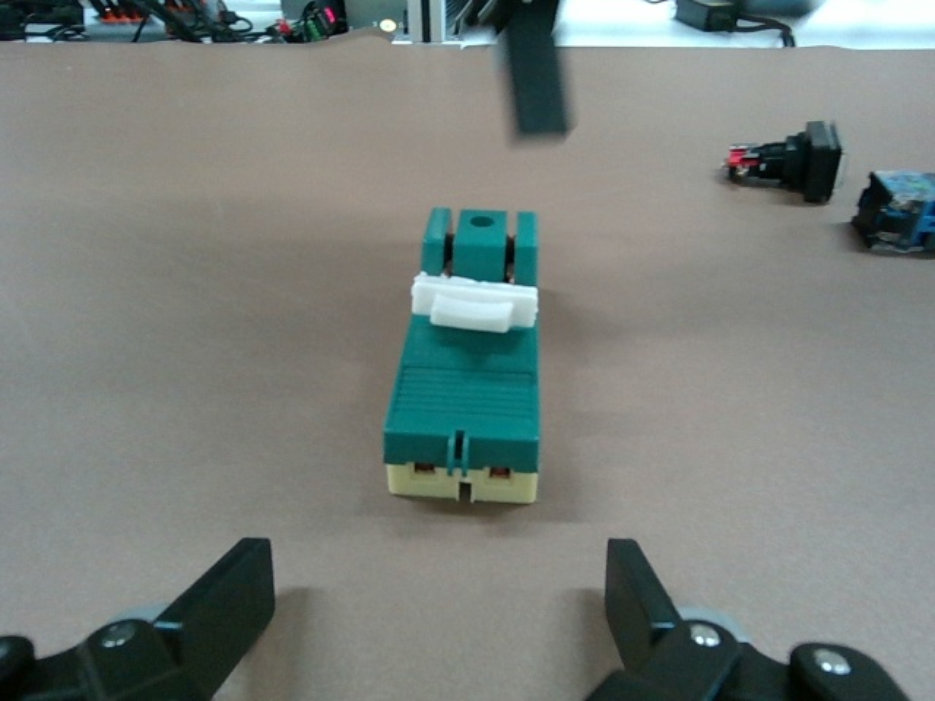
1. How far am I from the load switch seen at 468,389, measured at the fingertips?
Around 5.4 cm, I'd say.
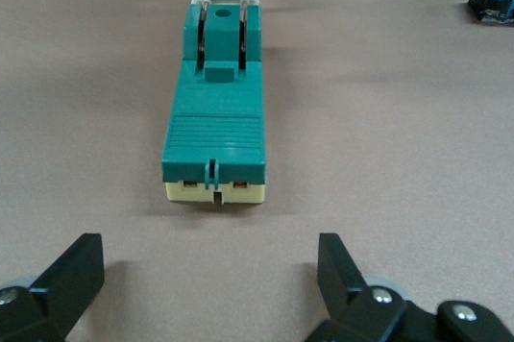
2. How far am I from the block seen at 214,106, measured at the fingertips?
Around 6.7 cm, I'd say.
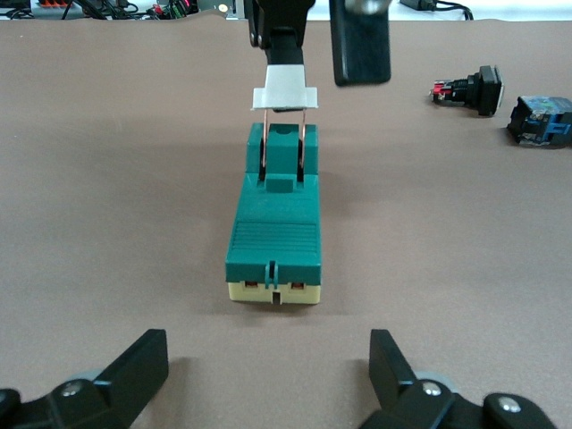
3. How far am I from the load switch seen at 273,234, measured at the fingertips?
Around 5.5 cm, I'd say.
